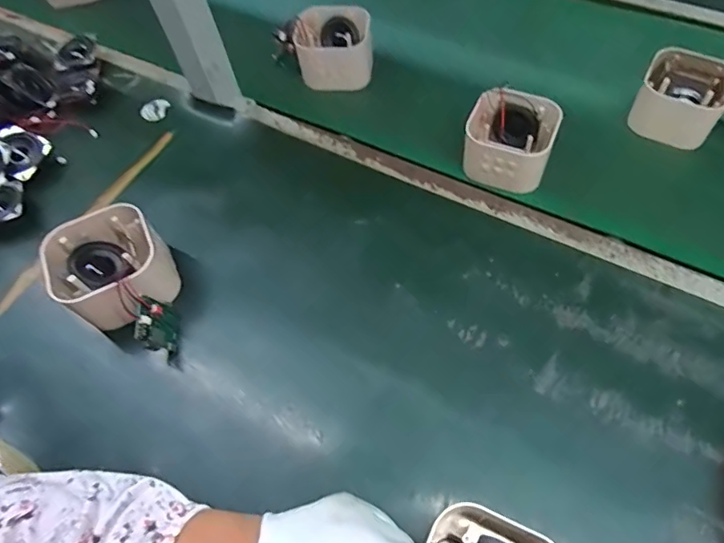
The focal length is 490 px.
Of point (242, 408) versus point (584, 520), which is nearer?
point (584, 520)

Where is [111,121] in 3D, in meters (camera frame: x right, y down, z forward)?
(-0.299, -0.181, 0.629)

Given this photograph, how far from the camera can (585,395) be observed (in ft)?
1.286

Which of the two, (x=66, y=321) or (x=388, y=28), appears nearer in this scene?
(x=66, y=321)

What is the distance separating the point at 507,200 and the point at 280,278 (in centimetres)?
24.5

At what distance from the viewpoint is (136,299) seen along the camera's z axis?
445 millimetres

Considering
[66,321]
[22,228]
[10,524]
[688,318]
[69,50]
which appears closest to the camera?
[10,524]

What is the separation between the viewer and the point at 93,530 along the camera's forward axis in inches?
12.50

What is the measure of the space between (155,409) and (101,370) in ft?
0.223

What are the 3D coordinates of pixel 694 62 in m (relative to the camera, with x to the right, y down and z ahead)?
(0.370, -0.232, 0.513)

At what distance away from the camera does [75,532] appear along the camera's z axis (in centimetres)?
31.5

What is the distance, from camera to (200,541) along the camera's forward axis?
31.5 centimetres

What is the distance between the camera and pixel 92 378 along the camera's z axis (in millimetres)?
454

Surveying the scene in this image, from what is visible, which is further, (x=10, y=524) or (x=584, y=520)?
(x=584, y=520)

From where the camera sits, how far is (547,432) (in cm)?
38.4

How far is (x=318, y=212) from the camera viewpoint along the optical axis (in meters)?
0.518

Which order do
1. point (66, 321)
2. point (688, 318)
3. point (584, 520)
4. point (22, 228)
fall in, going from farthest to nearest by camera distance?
point (22, 228) → point (66, 321) → point (688, 318) → point (584, 520)

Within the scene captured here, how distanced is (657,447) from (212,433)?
354mm

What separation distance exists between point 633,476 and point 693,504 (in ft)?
0.146

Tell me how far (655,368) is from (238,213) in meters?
0.426

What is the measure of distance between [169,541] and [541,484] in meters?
0.261

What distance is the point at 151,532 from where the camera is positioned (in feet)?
1.044

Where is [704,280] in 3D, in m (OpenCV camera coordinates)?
(0.321, 0.008, 0.433)
